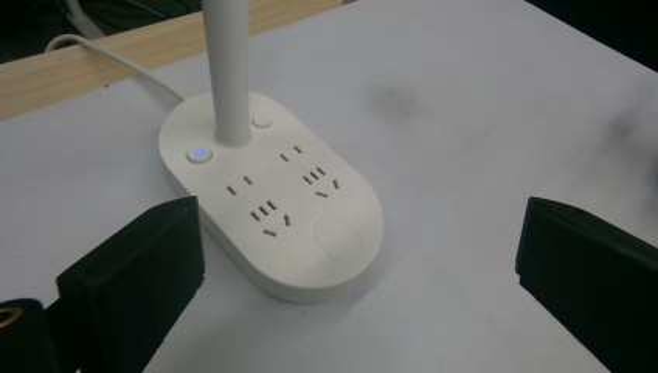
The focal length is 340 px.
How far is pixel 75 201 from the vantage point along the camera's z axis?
0.734 feet

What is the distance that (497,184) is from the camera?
30.1 cm

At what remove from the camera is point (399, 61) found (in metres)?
0.378

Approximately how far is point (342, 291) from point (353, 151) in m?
0.126

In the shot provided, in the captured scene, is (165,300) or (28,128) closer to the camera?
(165,300)

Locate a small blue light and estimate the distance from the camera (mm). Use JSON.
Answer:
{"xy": [197, 154], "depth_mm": 221}

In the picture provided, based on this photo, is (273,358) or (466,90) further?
(466,90)

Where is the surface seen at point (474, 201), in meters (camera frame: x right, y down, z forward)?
(0.123, 0.012, 0.285)

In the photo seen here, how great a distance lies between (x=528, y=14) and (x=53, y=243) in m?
0.629

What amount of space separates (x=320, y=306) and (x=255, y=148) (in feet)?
0.376

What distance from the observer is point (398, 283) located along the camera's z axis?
9.13 inches

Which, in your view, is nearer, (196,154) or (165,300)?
(165,300)

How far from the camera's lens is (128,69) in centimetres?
32.8

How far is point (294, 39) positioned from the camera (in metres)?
0.366

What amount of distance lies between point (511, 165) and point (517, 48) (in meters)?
0.216

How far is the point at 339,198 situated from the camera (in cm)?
22.5

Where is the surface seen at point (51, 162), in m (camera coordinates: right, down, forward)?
(-0.196, -0.017, 0.236)

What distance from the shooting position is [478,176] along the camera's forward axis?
30.2cm
